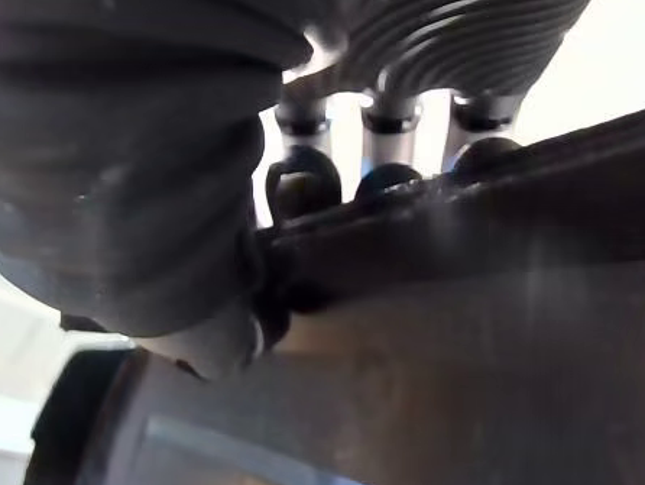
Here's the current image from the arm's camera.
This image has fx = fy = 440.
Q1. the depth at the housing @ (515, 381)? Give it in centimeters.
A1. 7.0

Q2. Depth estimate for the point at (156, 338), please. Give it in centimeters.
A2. 7.2

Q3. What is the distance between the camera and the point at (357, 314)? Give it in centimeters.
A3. 8.9

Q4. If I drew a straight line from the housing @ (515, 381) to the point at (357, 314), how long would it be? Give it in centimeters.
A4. 3.1

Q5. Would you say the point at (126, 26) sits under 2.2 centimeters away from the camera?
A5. No.

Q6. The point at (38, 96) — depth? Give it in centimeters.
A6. 4.5

